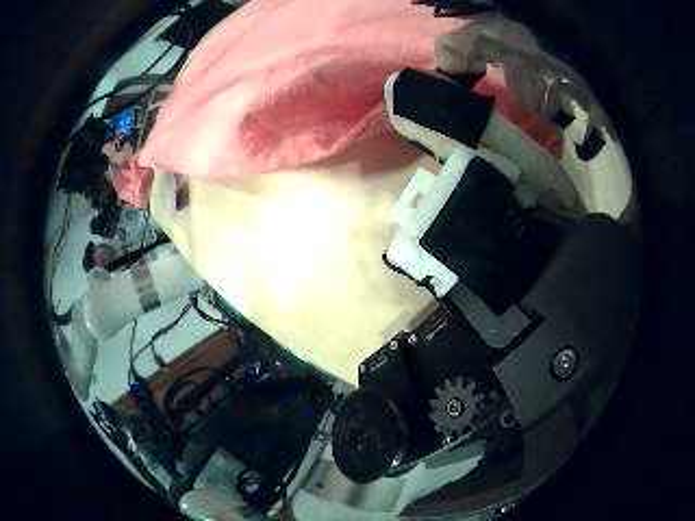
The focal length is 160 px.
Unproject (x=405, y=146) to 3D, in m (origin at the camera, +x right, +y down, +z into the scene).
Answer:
(0.034, -0.059, 0.075)

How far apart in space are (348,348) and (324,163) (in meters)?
0.143

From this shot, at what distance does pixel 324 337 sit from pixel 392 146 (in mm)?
152

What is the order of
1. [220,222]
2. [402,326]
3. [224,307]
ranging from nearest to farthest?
[402,326] → [220,222] → [224,307]

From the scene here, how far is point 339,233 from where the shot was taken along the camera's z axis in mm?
103

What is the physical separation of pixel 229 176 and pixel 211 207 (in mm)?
52

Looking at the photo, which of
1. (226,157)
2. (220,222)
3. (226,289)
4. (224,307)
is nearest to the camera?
(226,157)

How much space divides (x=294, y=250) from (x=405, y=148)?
10.0 cm

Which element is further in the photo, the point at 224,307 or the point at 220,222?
the point at 224,307

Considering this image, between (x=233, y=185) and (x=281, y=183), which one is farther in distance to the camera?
(x=233, y=185)

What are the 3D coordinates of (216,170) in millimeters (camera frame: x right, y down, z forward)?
(-138, -93, 137)

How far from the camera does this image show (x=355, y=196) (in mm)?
93

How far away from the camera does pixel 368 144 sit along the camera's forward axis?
82 millimetres

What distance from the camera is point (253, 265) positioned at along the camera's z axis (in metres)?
0.147

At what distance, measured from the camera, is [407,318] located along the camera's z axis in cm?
10.1

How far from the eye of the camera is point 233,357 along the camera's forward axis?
0.218 metres

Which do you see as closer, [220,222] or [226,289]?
[220,222]

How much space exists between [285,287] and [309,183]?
88 mm

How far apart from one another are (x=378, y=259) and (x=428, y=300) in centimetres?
4.1

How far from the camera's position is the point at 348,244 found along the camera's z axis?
103 mm

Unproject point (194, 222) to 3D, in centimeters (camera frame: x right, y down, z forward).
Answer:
(-21.8, -4.9, 18.4)

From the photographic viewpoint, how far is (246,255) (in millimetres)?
147

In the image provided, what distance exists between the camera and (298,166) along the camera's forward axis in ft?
0.329
